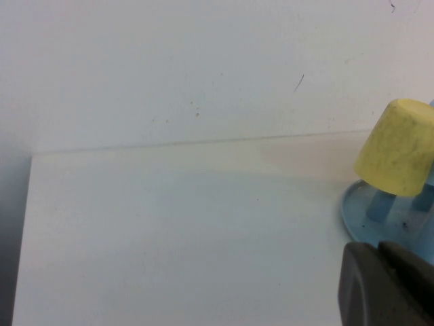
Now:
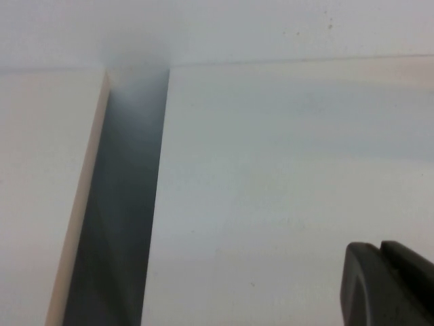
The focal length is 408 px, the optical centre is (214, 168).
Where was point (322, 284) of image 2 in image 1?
out of view
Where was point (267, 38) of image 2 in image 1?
[137, 125]
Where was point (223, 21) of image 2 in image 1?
[89, 110]
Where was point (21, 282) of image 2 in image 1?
out of view
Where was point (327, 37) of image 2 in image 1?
[194, 124]
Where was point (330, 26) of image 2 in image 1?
[197, 115]
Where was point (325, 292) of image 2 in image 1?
out of view
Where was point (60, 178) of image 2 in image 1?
out of view
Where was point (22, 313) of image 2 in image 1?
out of view
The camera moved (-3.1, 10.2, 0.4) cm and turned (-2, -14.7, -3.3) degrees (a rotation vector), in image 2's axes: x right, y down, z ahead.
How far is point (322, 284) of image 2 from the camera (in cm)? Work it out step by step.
Match in image 1: out of view, so can't triangulate
Estimated depth ≈ 33.9 cm
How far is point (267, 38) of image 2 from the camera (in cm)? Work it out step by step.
Match in image 1: (137, 125)
Lens distortion: small
Corrected for the turn = (137, 125) rotated by (2, 14.7, 3.3) degrees = (245, 110)
Disparity in y = 110 - 38 = 72 px
Pixels from centre = 110 - 168 = -58 px
Depth = (focal length × move down - pixels from centre × move ahead) / disparity = (408 × 10.2 - (-58) × 0.4) / 72 = (4161.6 - (-23.2)) / 72 = 4184.8 / 72 = 58.1 cm
